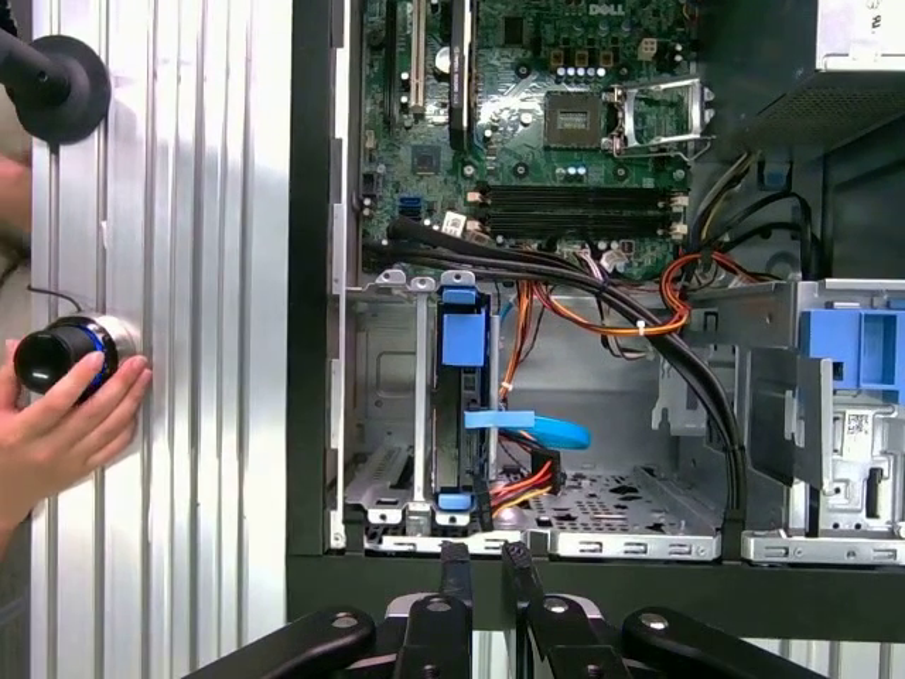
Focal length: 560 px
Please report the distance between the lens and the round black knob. 400 mm, roughly.
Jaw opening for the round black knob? 35 mm wide.
